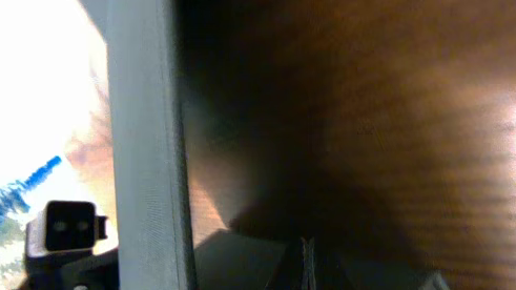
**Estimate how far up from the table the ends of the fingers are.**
about 0.048 meters

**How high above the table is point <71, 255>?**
about 0.092 meters

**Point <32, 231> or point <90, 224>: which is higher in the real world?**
point <32, 231>

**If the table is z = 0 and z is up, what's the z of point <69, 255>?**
about 0.094 meters

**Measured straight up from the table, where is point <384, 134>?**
about 0.000 meters

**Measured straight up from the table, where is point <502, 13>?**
about 0.000 meters

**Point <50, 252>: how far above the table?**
about 0.102 meters

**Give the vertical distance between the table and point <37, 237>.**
about 0.103 meters

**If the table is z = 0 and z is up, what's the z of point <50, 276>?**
about 0.109 meters

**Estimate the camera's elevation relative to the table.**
about 0.088 meters

